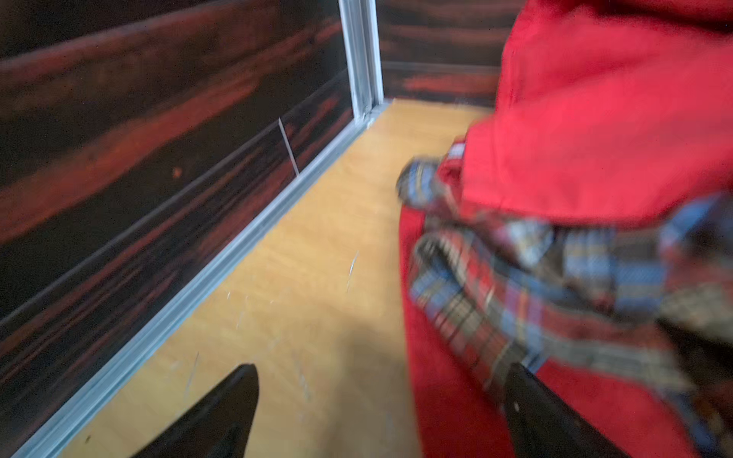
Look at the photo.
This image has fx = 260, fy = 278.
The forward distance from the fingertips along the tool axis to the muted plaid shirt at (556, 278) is 0.05 meters.
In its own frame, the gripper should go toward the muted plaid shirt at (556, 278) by 0.10 meters right and 0.01 meters up.
